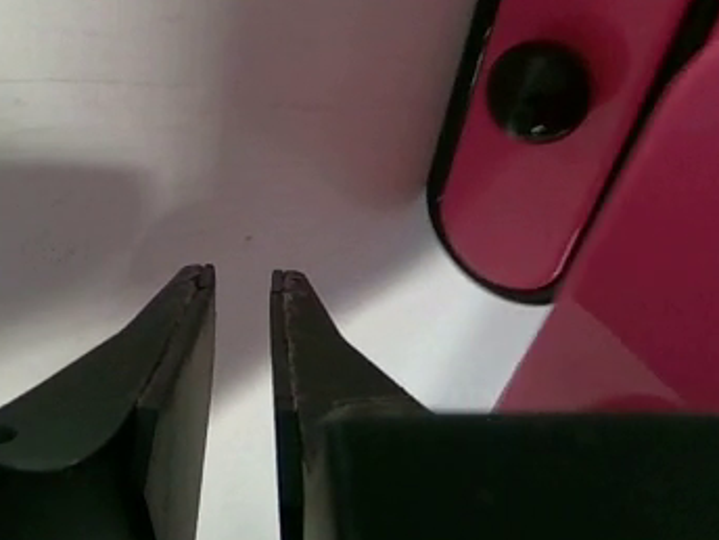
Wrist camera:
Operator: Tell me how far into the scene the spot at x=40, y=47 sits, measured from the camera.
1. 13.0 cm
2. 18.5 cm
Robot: 1. 13.0 cm
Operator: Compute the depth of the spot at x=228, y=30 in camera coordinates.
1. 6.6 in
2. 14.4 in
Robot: 1. 6.6 in
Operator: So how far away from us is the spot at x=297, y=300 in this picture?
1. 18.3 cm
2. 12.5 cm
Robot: 2. 12.5 cm
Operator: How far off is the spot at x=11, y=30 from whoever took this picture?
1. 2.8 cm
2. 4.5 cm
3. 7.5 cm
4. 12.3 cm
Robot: 4. 12.3 cm
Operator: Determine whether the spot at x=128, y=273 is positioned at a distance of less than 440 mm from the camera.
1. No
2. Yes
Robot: 2. Yes
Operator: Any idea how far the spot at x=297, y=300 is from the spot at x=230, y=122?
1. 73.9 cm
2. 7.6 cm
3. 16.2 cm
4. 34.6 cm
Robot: 2. 7.6 cm
